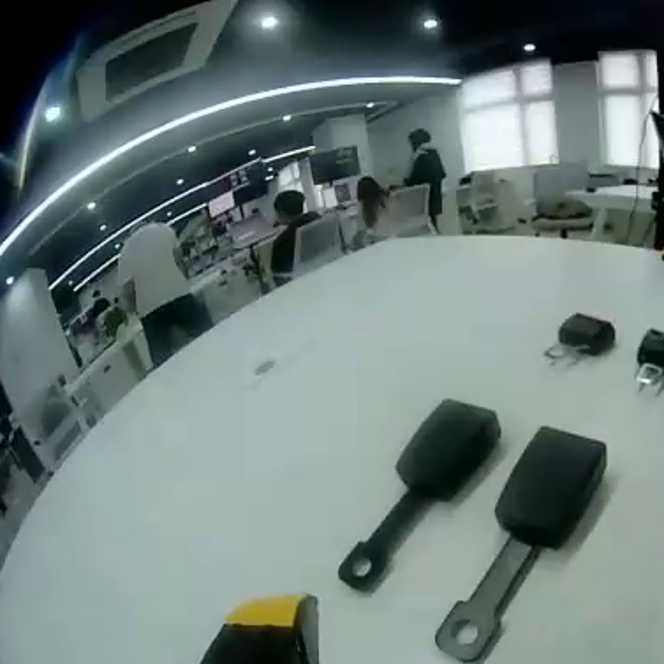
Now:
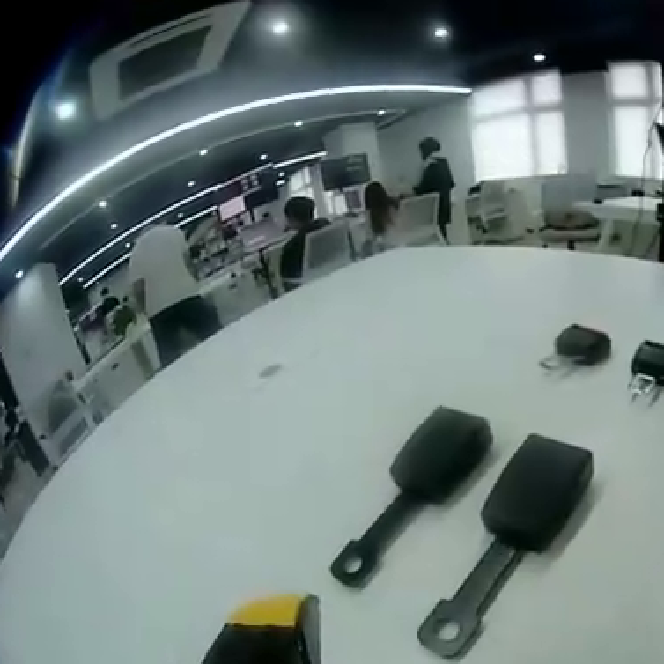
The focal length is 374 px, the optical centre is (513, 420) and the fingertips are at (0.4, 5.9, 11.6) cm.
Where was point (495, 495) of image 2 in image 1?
[508, 491]
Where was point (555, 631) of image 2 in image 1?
[575, 630]
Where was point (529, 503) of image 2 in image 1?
[545, 498]
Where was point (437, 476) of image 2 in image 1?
[444, 472]
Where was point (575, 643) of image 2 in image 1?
[595, 642]
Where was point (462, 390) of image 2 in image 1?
[464, 381]
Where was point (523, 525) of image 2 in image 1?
[540, 522]
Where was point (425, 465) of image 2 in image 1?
[431, 461]
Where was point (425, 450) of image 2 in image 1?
[431, 445]
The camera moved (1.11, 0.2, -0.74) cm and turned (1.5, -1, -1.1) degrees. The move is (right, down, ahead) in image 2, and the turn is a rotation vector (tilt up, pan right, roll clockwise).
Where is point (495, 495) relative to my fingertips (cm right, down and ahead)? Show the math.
Same point in image 1: (508, 491)
Lens distortion: small
Without the rotation = (508, 491) rotated by (-1.5, 1, 1.1) degrees = (513, 501)
Disparity in x = 513 - 495 = 18 px
Pixels from centre = 513 - 513 = 0 px
Depth = (focal length * move right - pixels from centre * move ahead) / disparity = (374 * 1.11 - 0 * (-0.74)) / 18 = (415.14 - 0) / 18 = 415.14 / 18 = 23.1 cm
Right of the camera = (x - centre x) * depth / focal length = (495 - 513) * 23.1 / 374 = -1.1 cm
Down from the camera = (y - centre y) * depth / focal length = (495 - 420) * 23.1 / 374 = 4.6 cm
Offset = (right, down, depth) - fingertips = (-1.1, 4.6, 23.1) - (0.4, 5.9, 11.6) = (-1.5, -1.3, 11.5) cm
Between the fingers? no
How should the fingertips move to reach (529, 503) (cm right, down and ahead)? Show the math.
Same point in image 1: (545, 498)
Lens distortion: small
Without the rotation = (545, 498) rotated by (-1.5, 1, 1.1) degrees = (550, 509)
Disparity in x = 550 - 529 = 21 px
Pixels from centre = 550 - 513 = 37 px
Depth = (focal length * move right - pixels from centre * move ahead) / disparity = (374 * 1.11 - 37 * (-0.74)) / 21 = (415.14 - (-27.38)) / 21 = 442.52 / 21 = 21.1 cm
Right of the camera = (x - centre x) * depth / focal length = (529 - 513) * 21.1 / 374 = 0.9 cm
Down from the camera = (y - centre y) * depth / focal length = (503 - 420) * 21.1 / 374 = 4.7 cm
Offset = (right, down, depth) - fingertips = (0.9, 4.7, 21.1) - (0.4, 5.9, 11.6) = (0.5, -1.2, 9.5) cm
Between the fingers? no
